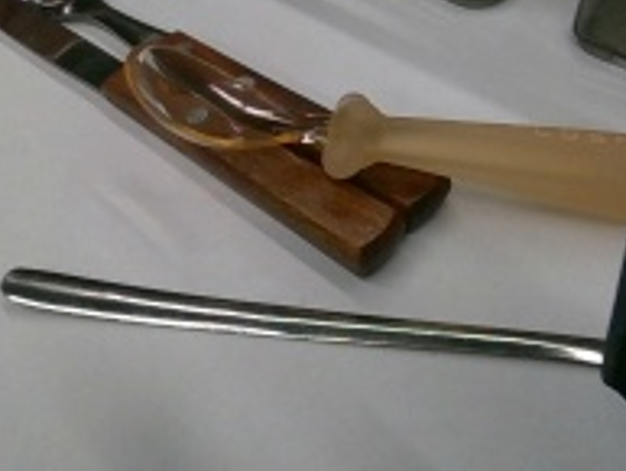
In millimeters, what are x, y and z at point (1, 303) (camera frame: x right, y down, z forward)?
(-74, 17, 160)

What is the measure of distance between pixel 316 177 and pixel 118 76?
0.232 ft

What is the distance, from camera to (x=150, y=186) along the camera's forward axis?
180 mm

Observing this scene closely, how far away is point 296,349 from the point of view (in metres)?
0.150

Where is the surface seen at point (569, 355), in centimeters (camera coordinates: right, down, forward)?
(4.8, 2.3, 14.8)

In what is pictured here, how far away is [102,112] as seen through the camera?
19.9 centimetres

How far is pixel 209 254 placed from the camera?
6.53 inches

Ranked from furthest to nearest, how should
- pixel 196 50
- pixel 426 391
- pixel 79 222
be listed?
pixel 196 50 → pixel 79 222 → pixel 426 391

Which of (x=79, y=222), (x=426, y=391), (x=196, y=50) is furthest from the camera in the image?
(x=196, y=50)

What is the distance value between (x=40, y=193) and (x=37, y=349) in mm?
48

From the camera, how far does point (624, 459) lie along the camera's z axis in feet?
0.445

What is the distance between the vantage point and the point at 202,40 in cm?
21.7

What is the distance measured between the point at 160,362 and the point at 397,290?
53mm

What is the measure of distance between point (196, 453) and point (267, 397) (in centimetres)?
1.8

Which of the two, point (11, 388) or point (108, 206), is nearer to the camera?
point (11, 388)

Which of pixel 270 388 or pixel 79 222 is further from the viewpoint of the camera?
pixel 79 222

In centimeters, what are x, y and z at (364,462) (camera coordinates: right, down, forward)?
(0.9, 4.1, 13.6)

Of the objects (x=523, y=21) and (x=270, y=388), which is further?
(x=523, y=21)

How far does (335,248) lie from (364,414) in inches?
1.42

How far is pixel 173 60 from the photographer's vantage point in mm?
192

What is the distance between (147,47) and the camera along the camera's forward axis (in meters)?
0.193

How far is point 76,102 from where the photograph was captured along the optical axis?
7.98 inches
